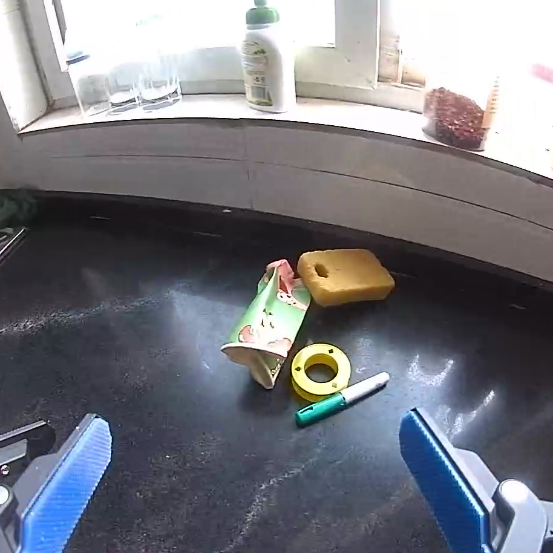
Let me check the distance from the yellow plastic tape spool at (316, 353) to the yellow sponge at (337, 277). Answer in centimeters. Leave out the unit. 8.4
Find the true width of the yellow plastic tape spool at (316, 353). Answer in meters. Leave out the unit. 0.060
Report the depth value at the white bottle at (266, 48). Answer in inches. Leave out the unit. 12.8
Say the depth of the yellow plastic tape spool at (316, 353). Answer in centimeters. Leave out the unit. 36.3
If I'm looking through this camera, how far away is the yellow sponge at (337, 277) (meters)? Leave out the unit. 0.382
